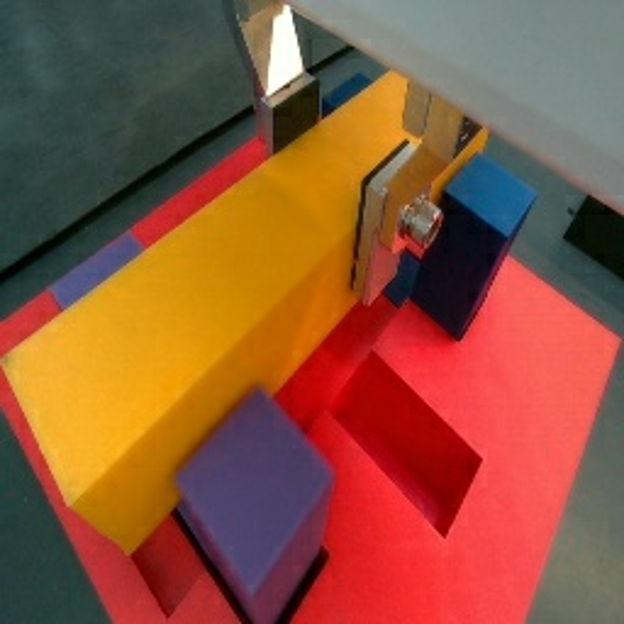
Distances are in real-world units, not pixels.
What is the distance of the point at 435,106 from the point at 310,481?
0.260 ft

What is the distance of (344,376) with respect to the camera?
192 mm

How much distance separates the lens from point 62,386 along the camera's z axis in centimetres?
8.8

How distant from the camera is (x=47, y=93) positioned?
26.7 centimetres

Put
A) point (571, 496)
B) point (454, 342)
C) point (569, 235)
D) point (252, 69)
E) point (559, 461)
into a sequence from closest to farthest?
point (252, 69) → point (559, 461) → point (454, 342) → point (571, 496) → point (569, 235)

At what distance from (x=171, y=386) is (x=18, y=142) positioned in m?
0.256

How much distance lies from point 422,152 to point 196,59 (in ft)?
0.934

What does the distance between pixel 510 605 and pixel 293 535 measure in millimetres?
98

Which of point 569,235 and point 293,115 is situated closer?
point 293,115

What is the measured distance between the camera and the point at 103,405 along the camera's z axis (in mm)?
86

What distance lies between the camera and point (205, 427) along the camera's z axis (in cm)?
10.5

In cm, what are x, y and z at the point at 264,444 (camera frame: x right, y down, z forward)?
(-1.1, 2.7, 10.4)

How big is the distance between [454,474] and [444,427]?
0.86 inches

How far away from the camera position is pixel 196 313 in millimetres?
100

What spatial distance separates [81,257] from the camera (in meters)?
0.275

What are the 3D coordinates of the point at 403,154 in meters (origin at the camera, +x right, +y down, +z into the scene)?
(0.030, -0.036, 0.114)

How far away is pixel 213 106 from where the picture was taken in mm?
341

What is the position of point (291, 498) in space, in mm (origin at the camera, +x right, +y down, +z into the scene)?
(-3, 35, 97)

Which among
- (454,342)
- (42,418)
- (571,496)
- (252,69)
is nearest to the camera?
(42,418)

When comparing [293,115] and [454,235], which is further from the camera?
[454,235]

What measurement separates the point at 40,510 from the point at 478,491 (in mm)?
213

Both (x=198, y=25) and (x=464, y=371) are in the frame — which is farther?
(x=198, y=25)

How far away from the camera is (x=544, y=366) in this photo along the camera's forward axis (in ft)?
0.616
